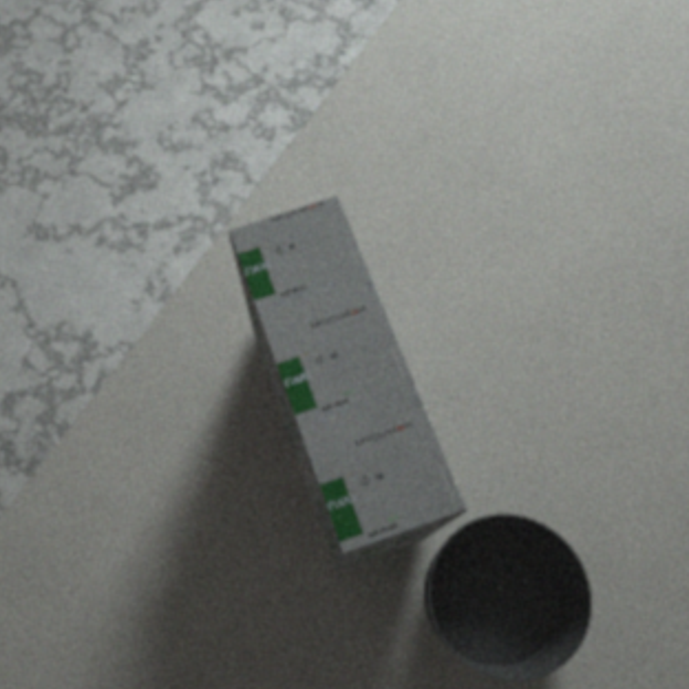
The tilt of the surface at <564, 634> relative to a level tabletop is 85 degrees.
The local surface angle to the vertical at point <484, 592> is 90 degrees.
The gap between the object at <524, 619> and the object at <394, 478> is 0.9 cm.
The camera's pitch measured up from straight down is 21 degrees.
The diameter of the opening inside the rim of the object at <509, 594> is 10.3 cm.
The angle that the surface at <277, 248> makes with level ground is 0 degrees.
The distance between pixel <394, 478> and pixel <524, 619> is 20.1 cm.
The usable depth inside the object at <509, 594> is 4.8 cm.
